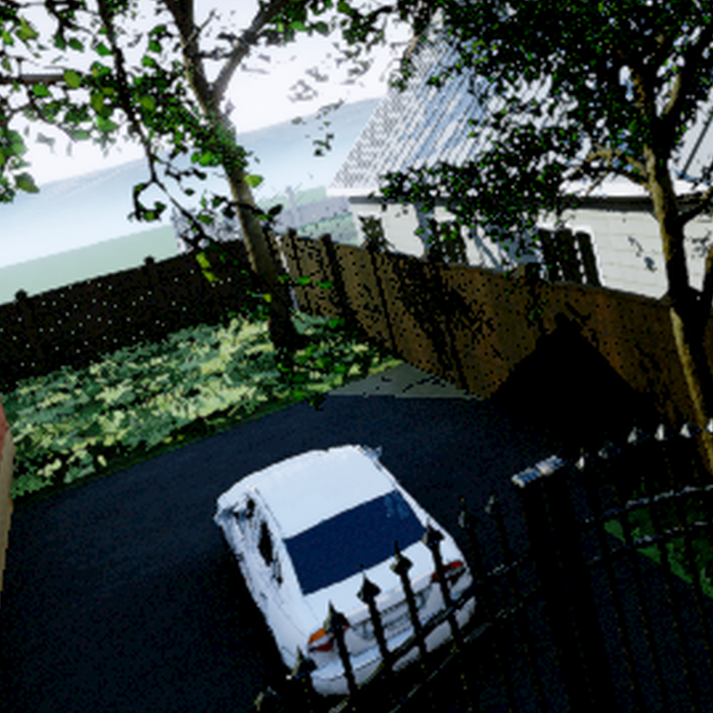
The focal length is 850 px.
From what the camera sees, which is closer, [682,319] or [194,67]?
[682,319]

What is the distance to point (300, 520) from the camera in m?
8.86

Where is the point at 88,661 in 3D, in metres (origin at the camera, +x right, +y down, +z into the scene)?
(-2.65, 3.03, 10.63)

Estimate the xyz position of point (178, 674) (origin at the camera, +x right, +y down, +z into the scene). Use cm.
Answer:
(-160, 298, 978)

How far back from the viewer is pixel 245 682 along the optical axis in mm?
9249

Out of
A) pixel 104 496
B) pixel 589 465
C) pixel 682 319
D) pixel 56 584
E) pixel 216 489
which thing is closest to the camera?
pixel 589 465

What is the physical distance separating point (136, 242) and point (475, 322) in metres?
61.7

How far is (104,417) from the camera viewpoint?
19941mm

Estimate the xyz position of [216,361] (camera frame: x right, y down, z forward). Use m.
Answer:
(-3.10, -0.11, 21.54)

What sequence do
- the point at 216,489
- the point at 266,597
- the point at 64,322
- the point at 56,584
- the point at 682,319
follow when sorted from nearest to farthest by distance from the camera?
the point at 682,319
the point at 266,597
the point at 56,584
the point at 216,489
the point at 64,322

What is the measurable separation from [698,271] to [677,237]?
13.3 ft

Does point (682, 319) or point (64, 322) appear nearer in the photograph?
point (682, 319)

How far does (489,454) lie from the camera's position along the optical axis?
40.5ft

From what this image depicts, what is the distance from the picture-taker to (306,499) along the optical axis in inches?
360

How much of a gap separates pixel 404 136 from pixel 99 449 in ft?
30.9

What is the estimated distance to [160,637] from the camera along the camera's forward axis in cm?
1060

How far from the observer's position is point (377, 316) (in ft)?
61.5

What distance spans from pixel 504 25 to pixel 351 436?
31.1 feet

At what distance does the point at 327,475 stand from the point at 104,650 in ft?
10.6

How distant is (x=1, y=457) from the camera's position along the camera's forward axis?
656 inches

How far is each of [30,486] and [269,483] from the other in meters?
8.04

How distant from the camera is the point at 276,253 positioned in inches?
1044
